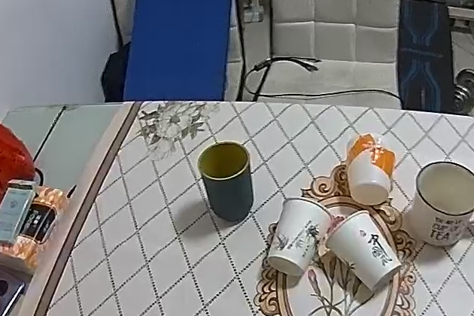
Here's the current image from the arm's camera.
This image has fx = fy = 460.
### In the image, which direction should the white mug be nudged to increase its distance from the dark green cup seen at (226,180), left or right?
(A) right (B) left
A

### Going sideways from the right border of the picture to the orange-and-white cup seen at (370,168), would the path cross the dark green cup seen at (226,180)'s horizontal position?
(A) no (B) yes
A

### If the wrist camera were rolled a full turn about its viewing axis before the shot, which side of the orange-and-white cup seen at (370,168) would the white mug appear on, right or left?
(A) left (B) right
B

